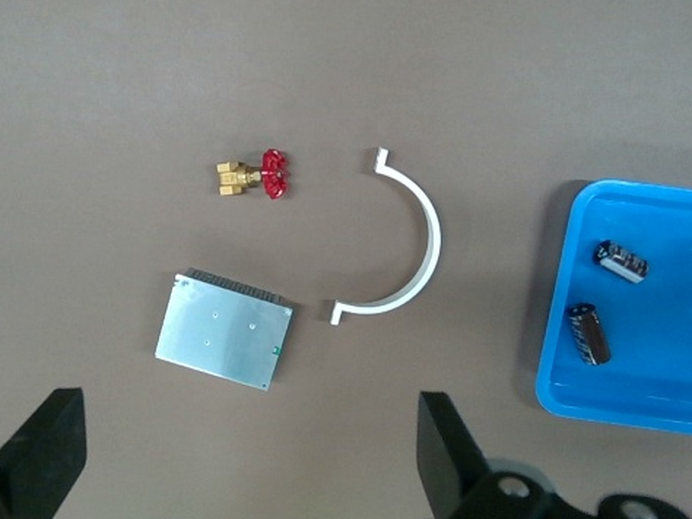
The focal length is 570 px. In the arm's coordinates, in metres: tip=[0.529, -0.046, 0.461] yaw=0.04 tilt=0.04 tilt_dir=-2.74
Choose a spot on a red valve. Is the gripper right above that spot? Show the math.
Red valve: pixel (273, 171)
Spot straight below the gripper: (293, 220)
Gap right in the picture ≈ -0.018 m
Gap up in the picture ≈ 0.057 m
Picture right, in the arm's axes = (cos(yaw), sin(yaw)) = (cos(0.04), sin(0.04)) = (0.999, 0.040)
Picture up, in the arm's axes = (-sin(yaw), cos(yaw)) = (-0.040, 0.999)
Move = gap right * picture right + gap up * picture up = -0.018 * (0.999, 0.040) + 0.057 * (-0.040, 0.999) = (-0.020, 0.056) m
New position = tip + move = (0.529, -0.046) + (-0.020, 0.056) = (0.509, 0.010) m
Length of the move = sqrt((-0.020)^2 + 0.056^2) = 0.059 m
Lined up (within 0.02 m)? 0.059 >= 0.02, so no
